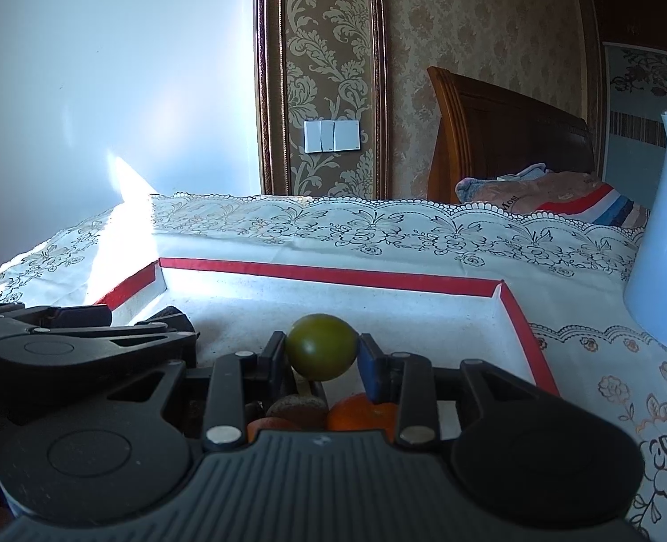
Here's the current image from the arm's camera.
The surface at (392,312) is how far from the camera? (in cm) 26.2 centimetres from the camera.
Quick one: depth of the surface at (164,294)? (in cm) It's about 28.9 centimetres away.
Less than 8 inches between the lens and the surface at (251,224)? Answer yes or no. No
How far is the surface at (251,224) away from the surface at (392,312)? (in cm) Close to 29.2 centimetres.
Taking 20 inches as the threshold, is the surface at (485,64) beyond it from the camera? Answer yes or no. Yes
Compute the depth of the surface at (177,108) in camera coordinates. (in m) 0.702 metres or so.
